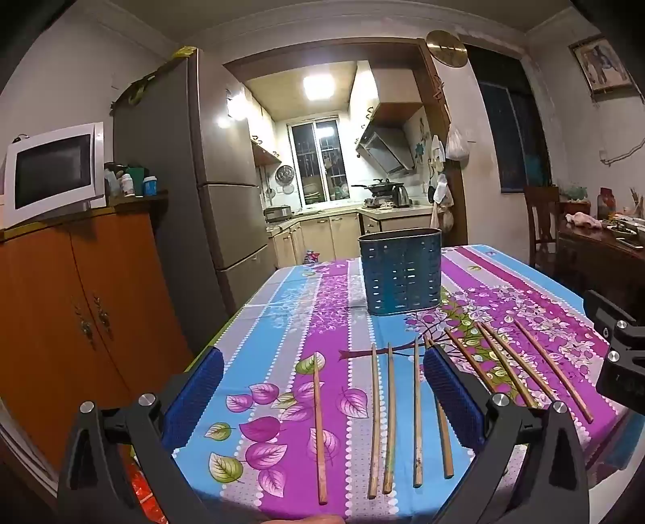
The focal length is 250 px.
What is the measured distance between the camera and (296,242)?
272.4 cm

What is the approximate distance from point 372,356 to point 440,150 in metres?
1.629

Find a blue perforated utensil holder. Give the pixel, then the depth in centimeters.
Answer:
(400, 271), 41.8 centimeters

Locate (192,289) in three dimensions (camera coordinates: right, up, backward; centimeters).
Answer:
(-56.0, -6.4, -97.6)

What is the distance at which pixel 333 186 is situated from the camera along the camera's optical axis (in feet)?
11.939

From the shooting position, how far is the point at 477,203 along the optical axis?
4.679 feet

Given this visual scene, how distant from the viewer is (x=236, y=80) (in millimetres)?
1040

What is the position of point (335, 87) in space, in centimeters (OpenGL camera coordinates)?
(16.1, 223.8, -234.0)

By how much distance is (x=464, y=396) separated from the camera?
7.0 centimetres

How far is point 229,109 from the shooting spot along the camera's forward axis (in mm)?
996

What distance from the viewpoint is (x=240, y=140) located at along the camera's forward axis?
1135mm

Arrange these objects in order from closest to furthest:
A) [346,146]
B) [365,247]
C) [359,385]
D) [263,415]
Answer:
1. [263,415]
2. [359,385]
3. [365,247]
4. [346,146]

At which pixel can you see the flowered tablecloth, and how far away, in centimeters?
(282, 323), 48.8 centimeters

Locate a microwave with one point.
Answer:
[53, 173]

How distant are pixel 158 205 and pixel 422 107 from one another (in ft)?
6.570

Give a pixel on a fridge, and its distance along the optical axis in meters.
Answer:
[194, 181], 0.846 meters

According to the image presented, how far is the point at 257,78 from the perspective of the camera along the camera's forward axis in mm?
1828

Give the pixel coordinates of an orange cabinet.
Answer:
(81,315)

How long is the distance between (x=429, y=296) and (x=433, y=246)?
0.305 feet

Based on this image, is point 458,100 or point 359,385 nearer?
point 359,385

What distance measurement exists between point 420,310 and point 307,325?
215 millimetres

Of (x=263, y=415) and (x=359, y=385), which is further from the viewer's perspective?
(x=359, y=385)
